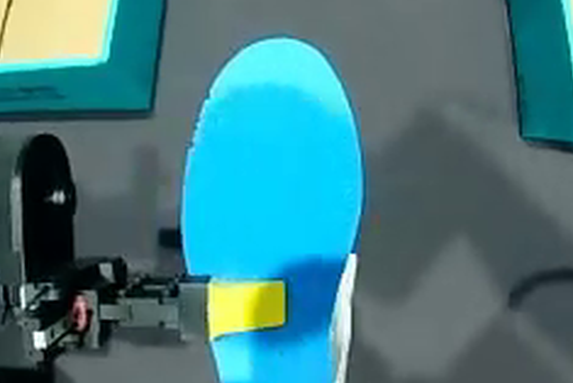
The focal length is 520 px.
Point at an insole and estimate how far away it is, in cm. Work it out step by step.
Position in the image: (274, 174)
Edge pixels: (188, 268), (336, 281)
Size in the image = √((336 − 188)² + (281 − 268)²) = 149 px
Actual size ≈ 7.2 cm
Distance from the camera = focal length × actual size / size in the image = 520 × 7.2 / 149 = 25.1 cm
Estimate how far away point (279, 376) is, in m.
0.256
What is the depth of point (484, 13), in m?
0.519
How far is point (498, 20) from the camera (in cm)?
51.6
